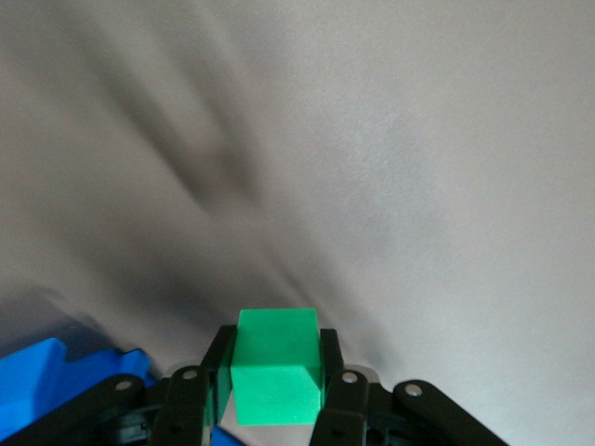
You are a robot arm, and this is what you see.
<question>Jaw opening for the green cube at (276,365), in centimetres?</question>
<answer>3.2 centimetres</answer>
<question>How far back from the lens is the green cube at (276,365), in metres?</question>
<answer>0.130 metres</answer>
